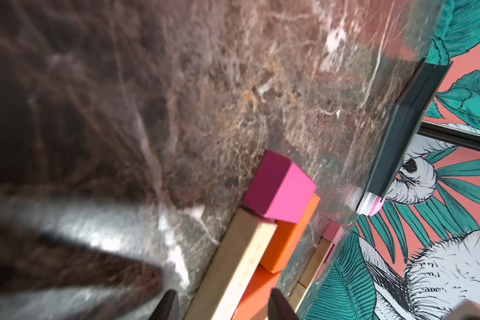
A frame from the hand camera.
> How far off is the pink block seen at x=334, y=231 from the hand's fingertips (centimeters)?
Roughly 30 cm.
